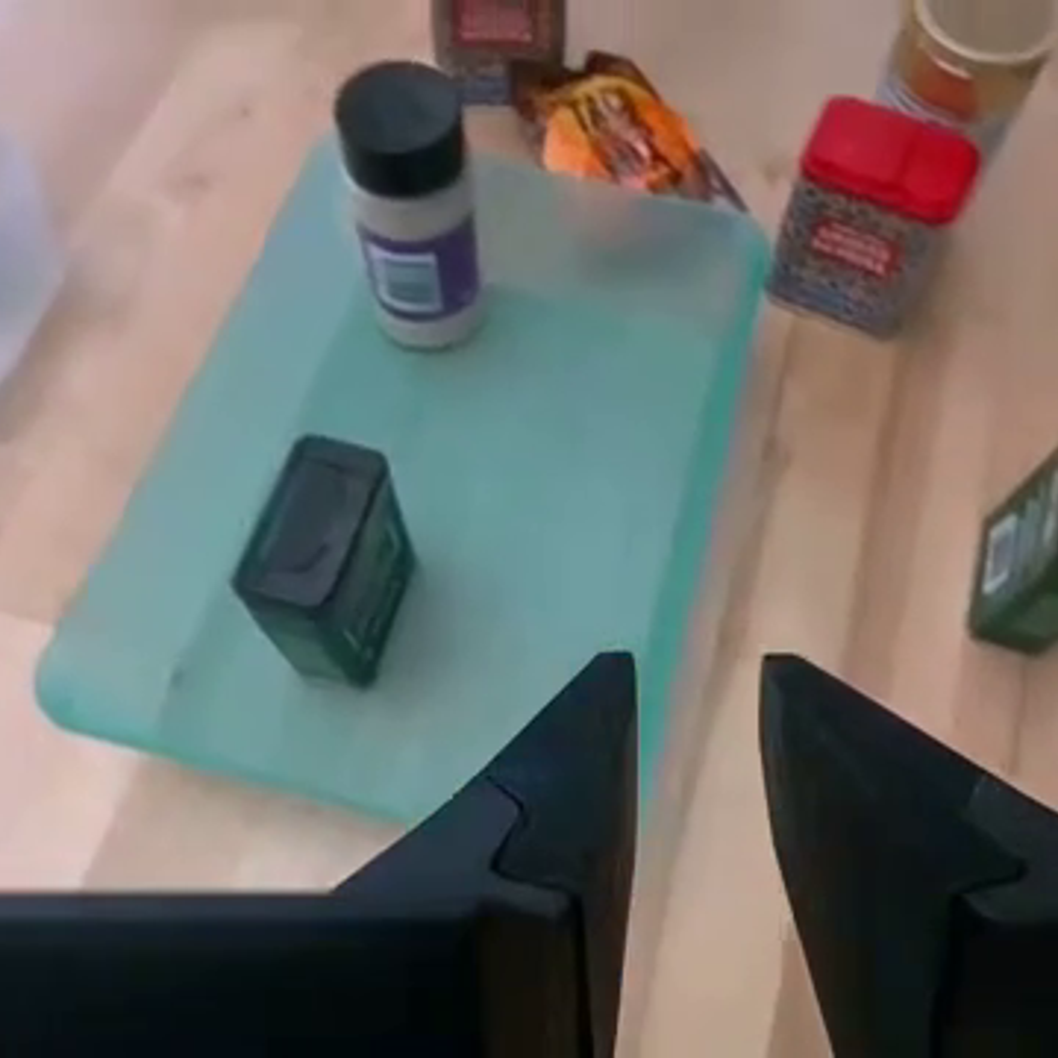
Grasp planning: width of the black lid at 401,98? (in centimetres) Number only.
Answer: 4.1
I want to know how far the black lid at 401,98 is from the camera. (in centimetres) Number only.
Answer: 32.4
